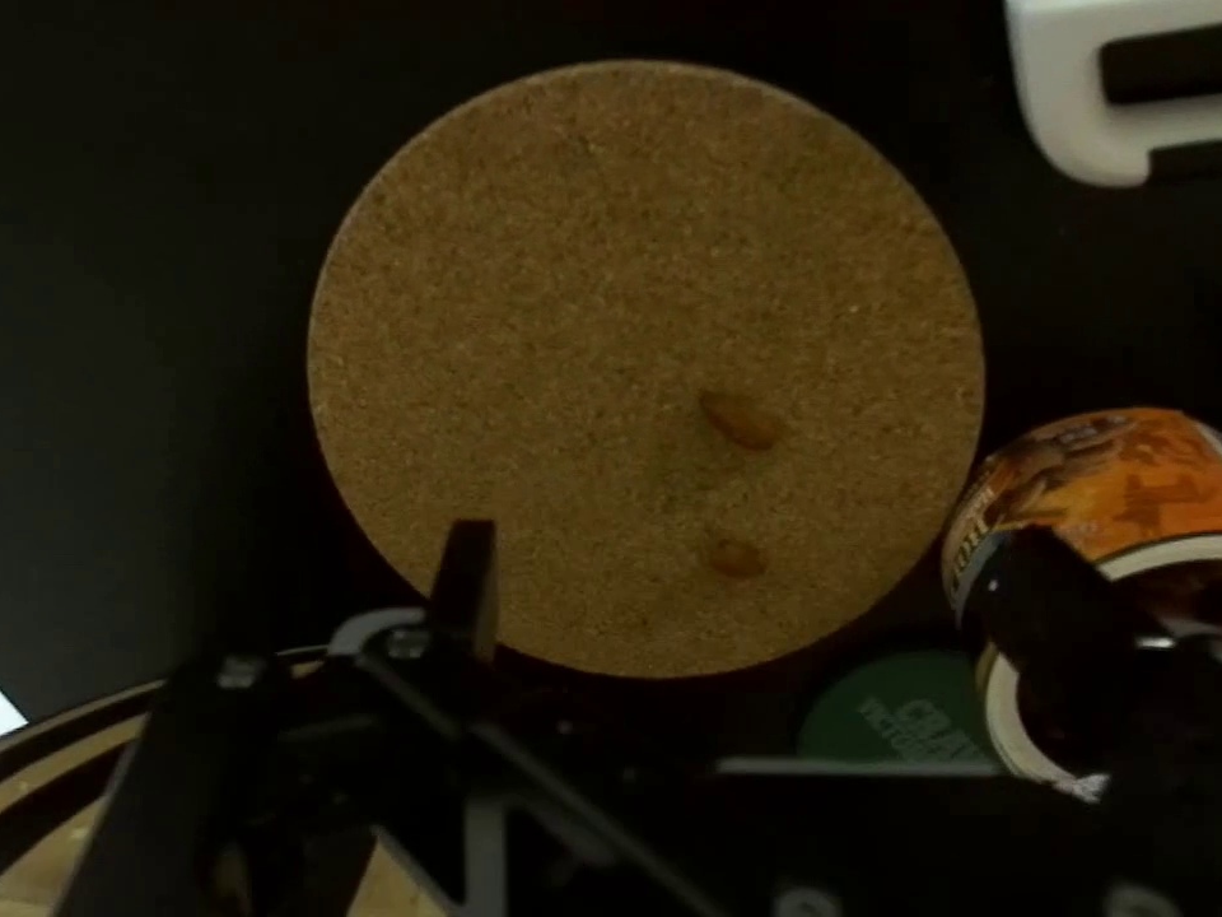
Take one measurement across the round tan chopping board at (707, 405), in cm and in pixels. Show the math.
Real span ≈ 17.5 cm
Opposite edges: (367, 187), (926, 546)
Apparent span = √((926 − 367)² + (546 − 187)²) = 664 px
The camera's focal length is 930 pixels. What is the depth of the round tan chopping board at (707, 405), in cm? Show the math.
Depth = focal length × real span ÷ apparent span = 930 × 17.5 ÷ 664 = 24.5 cm
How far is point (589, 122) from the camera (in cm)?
21.5
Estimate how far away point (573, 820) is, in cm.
8.1
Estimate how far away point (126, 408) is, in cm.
28.2
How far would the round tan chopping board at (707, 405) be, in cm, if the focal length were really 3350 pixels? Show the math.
Depth = focal length × real span ÷ apparent span = 3350 × 17.5 ÷ 664 = 88.3 cm
